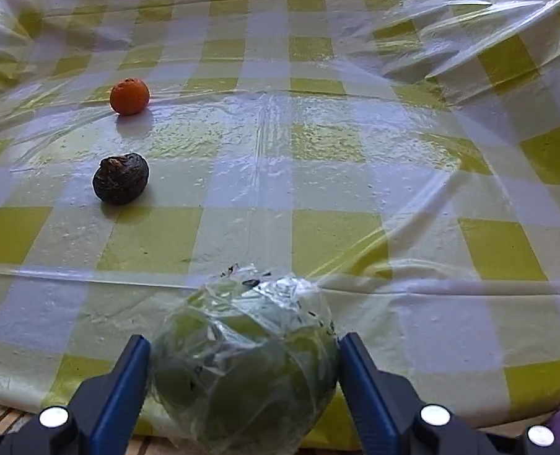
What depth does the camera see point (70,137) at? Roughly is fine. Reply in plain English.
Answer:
Estimated at 0.31m.
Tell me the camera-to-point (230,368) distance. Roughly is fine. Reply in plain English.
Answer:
Estimated at 0.09m.
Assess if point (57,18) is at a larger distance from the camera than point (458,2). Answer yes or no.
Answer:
yes
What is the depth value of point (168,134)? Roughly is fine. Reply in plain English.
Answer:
Roughly 0.31m.
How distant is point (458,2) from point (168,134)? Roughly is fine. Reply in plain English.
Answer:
Around 0.41m, point to point.
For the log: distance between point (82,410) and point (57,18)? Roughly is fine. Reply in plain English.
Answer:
About 0.63m apart.
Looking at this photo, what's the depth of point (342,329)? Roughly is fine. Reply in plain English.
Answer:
It's 0.18m away.
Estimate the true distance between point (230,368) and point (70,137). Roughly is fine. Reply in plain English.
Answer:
0.31m or so.
